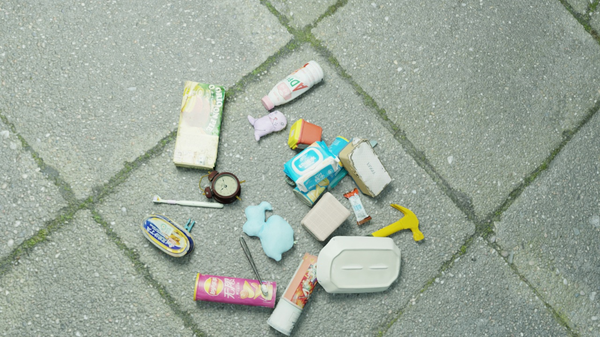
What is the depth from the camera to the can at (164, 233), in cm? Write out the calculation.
Edges: (143, 219), (190, 251)
Actual size across the view ≈ 15.1 cm
Apparent size = √((190 − 143)² + (251 − 219)²) = 57 px
Focal length ≈ 430 px
Distance from the camera = focal length × actual size ÷ apparent size = 430 × 15.1 ÷ 57 = 113.9 cm
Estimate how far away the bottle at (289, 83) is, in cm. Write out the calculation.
Edges: (263, 106), (321, 67)
Actual size across the view ≈ 20.3 cm
Apparent size = √((321 − 263)² + (106 − 67)²) = 70 px
Distance from the camera = focal length × actual size ÷ apparent size = 430 × 20.3 ÷ 70 = 124.7 cm
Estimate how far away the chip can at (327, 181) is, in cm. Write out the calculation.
Edges: (348, 140), (299, 199)
Actual size across the view ≈ 22.1 cm
Apparent size = √((348 − 299)² + (199 − 140)²) = 77 px
Distance from the camera = focal length × actual size ÷ apparent size = 430 × 22.1 ÷ 77 = 123.4 cm
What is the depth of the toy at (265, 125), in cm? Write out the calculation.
Edges: (254, 129), (286, 117)
Actual size across the view ≈ 9.9 cm
Apparent size = √((286 − 254)² + (129 − 117)²) = 34 px
Distance from the camera = focal length × actual size ÷ apparent size = 430 × 9.9 ÷ 34 = 125.2 cm
